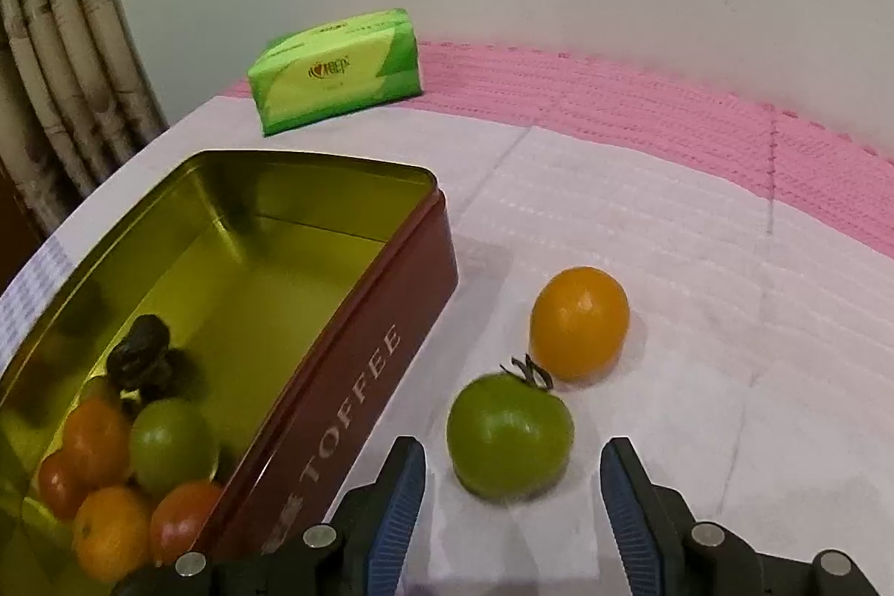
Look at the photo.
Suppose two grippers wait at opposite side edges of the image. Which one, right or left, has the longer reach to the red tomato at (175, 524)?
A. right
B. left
A. right
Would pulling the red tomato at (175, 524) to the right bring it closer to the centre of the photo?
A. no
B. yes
B. yes
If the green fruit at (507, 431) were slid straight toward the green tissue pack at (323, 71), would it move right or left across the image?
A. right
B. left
B. left
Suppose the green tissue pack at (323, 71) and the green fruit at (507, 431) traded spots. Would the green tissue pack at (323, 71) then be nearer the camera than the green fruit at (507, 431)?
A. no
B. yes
B. yes
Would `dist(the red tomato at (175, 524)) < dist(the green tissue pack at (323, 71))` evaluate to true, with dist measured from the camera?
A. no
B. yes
B. yes
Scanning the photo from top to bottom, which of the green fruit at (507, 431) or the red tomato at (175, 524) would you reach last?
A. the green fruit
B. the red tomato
B. the red tomato
